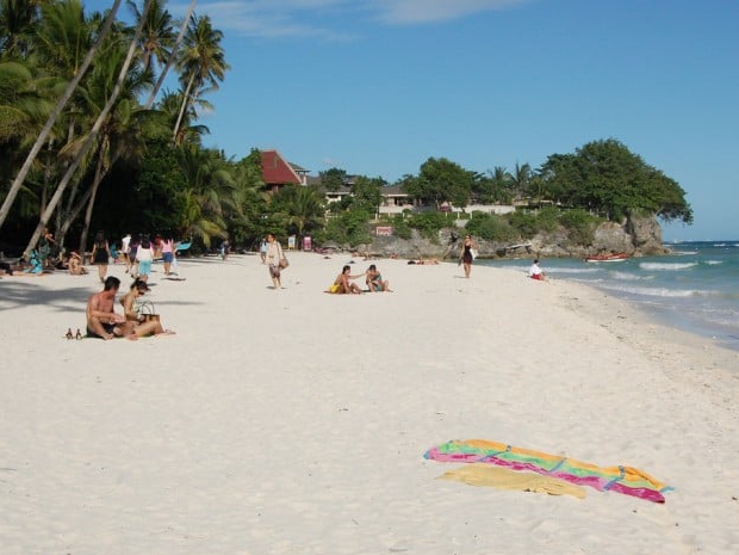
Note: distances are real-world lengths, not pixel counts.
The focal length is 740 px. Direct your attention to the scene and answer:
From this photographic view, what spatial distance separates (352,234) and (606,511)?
69.8 meters

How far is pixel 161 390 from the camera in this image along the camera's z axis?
7720mm

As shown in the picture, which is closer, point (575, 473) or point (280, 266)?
point (575, 473)

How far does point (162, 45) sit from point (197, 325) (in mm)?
26839

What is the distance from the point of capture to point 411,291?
21.0 metres

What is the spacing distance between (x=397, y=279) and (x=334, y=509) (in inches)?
865

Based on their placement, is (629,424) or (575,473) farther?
(629,424)

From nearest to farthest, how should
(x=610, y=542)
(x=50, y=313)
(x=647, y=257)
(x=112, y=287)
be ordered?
(x=610, y=542)
(x=112, y=287)
(x=50, y=313)
(x=647, y=257)

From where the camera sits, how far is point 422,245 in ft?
252

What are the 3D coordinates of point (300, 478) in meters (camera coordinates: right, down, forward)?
(-0.49, 1.42, 5.28)

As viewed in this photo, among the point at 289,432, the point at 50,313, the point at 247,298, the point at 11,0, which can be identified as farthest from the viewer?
the point at 11,0

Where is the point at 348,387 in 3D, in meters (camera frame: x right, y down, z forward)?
(-0.23, 1.20, 8.10)

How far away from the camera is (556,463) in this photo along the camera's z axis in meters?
5.61

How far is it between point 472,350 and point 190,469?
5.87m

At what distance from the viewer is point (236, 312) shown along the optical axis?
48.9ft

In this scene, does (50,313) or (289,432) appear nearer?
(289,432)

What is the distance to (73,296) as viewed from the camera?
54.7 feet

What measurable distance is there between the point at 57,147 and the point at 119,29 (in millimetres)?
9732

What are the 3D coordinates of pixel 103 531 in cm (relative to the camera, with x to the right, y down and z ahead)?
(-151, 144, 423)

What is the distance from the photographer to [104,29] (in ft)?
63.5

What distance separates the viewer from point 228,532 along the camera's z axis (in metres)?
4.30

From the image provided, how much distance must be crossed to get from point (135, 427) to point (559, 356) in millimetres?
6305

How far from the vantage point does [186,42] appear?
135 feet
